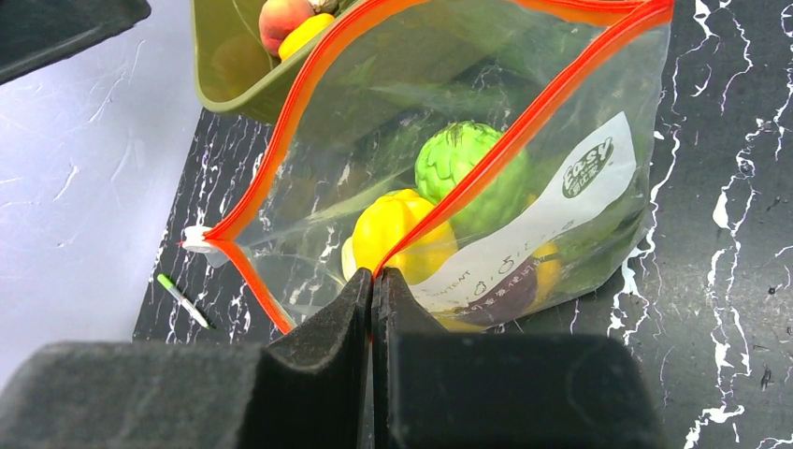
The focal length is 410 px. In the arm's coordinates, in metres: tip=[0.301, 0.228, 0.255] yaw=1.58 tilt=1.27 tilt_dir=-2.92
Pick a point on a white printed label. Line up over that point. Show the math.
White printed label: pixel (474, 267)
Going straight down, the gripper lands at: (541, 323)
Gap right in the image ~ 0.027 m (measured parallel to the ground, though from here the point appears left of the landing spot)
Gap up in the image ~ 0.005 m
Image right, in the arm's axes = (cos(yaw), sin(yaw)) = (cos(1.58), sin(1.58)) = (-0.009, 1.000)
Image up, in the arm's axes = (-sin(yaw), cos(yaw)) = (-1.000, -0.009)
Move = gap right * image right + gap up * image up = 0.027 * (-0.009, 1.000) + 0.005 * (-1.000, -0.009) = (-0.005, 0.027) m
Goal = tip + move = (0.301, 0.228) + (-0.005, 0.027) = (0.296, 0.255) m
Distance to move = sqrt((-0.005)**2 + 0.027**2) = 0.027 m
Lined up before moving (within 0.02 m)? 0.027 >= 0.02, so no
